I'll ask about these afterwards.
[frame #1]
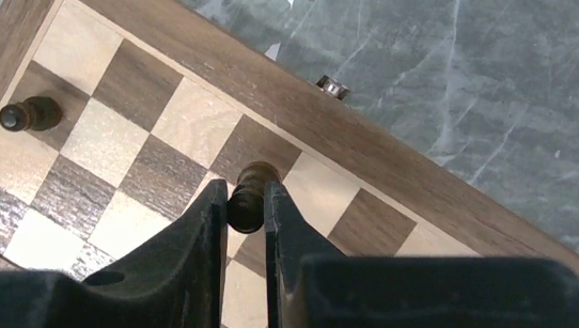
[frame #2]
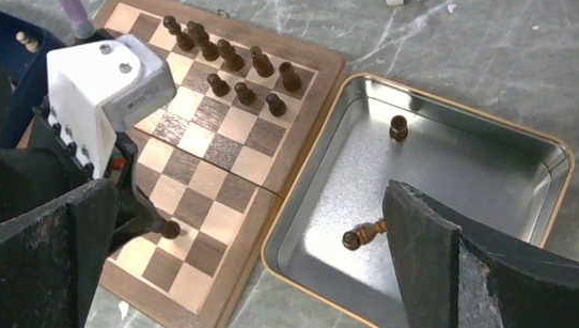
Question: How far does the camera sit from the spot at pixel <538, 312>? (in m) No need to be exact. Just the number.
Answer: 0.07

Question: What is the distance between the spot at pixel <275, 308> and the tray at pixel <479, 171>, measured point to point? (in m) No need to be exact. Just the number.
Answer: 0.21

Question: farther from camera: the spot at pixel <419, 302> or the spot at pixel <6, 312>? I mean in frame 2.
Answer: spot at pixel <419, 302>

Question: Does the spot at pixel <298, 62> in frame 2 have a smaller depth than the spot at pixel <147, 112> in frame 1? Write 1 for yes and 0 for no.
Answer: 0

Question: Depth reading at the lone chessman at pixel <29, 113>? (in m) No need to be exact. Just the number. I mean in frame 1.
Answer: 0.18

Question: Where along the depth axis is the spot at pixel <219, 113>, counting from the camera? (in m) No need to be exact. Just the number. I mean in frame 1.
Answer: 0.20

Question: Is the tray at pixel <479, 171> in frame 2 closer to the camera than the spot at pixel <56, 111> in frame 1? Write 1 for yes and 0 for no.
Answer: 0

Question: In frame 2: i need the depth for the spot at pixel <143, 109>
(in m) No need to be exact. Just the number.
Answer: 0.24

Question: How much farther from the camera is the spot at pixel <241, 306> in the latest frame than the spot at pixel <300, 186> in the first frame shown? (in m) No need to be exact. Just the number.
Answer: 0.21

